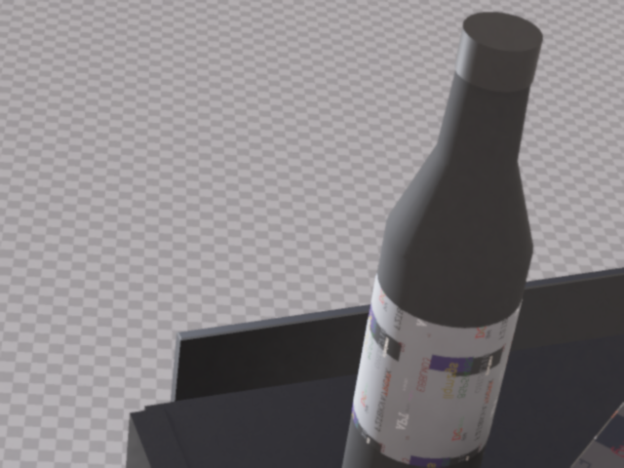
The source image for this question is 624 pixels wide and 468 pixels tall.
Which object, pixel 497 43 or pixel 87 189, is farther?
pixel 87 189

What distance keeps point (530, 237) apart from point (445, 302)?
0.045 metres

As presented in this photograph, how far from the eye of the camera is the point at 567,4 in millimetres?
4049

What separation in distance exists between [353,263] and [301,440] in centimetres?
230.4

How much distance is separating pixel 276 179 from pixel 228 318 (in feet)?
1.528

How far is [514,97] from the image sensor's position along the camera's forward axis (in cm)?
59.3

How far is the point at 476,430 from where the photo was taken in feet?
2.213

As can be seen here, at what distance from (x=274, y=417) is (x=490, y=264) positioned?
17.2 centimetres

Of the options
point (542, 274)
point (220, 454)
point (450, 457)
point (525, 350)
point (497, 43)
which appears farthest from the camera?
point (542, 274)

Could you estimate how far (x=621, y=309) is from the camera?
1.148 meters

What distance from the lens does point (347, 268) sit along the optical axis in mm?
3027

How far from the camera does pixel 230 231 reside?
3.079m

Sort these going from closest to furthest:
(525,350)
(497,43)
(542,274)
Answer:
(497,43) < (525,350) < (542,274)

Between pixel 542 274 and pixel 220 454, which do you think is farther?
pixel 542 274

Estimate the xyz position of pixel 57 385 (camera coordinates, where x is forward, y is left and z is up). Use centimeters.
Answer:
(266.5, 42.1, -25.1)

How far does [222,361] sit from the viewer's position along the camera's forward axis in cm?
103.5

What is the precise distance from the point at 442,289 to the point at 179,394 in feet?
1.456

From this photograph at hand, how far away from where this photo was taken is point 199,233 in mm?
3062

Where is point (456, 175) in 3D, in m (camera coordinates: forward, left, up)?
(0.611, -0.055, 0.022)

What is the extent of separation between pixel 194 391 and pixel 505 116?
19.34 inches

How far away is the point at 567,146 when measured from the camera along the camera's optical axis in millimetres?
3485

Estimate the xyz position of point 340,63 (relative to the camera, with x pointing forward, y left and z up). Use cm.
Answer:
(366.2, -6.5, 38.6)
